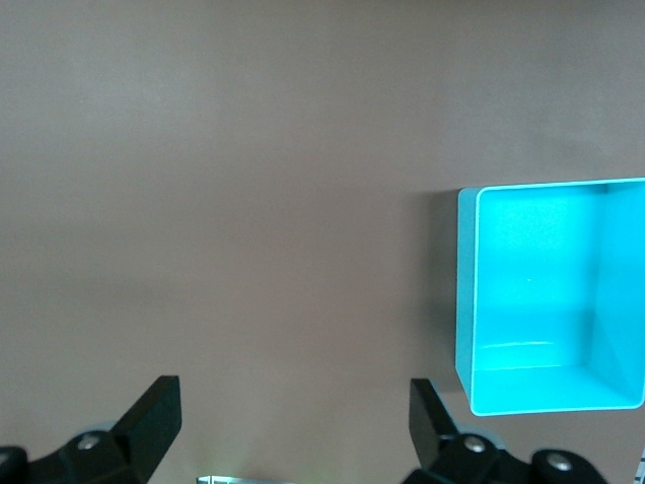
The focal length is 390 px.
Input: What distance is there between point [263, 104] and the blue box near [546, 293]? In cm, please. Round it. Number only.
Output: 52
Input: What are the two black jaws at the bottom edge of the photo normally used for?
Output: Gripping and picking up objects.
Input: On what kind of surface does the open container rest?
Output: On a plain greyish-brown surface.
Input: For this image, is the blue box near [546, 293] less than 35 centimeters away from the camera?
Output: No.
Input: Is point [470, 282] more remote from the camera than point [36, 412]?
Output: No.
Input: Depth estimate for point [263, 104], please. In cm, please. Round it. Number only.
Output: 55
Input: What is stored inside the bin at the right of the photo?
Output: Nothing; the bin is empty.
